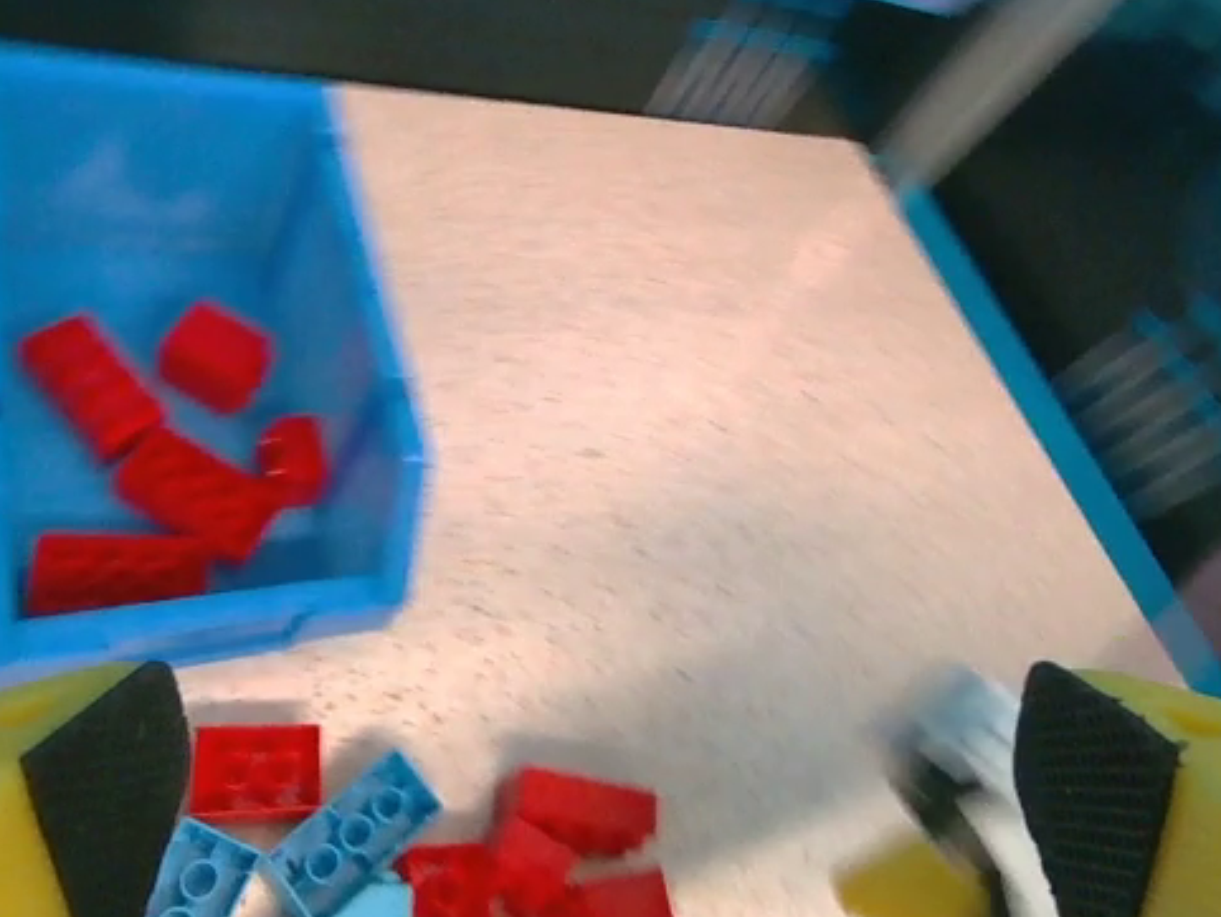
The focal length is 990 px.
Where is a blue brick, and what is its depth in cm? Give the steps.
Position in the image: (368, 824)
Opposite edges: (282, 901), (420, 777)
Size in pixels = √((420 − 282)² + (901 − 777)²) = 186 px
Real size ≈ 6.6 cm
Distance = focal length × real size ÷ size in pixels = 990 × 6.6 ÷ 186 = 35.1 cm
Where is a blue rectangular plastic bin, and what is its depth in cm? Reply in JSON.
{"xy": [41, 186], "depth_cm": 43.6}
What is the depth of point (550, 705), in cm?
46.1
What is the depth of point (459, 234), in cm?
61.3
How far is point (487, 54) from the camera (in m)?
0.671
